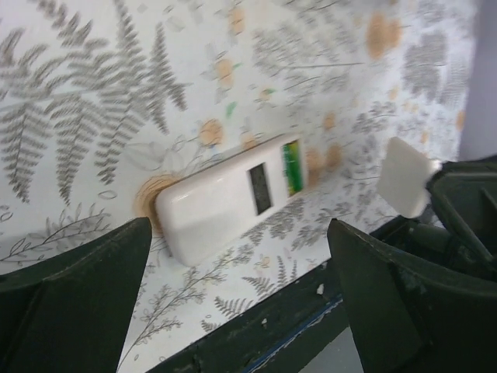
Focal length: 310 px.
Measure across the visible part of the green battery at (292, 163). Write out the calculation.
Actual size ≈ 4.2 cm
Edge pixels: (290, 143), (296, 192)
Size in pixels = √((296 − 290)² + (192 − 143)²) = 49 px
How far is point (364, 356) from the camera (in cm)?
10.7
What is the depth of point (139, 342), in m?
0.199
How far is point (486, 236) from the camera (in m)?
0.199
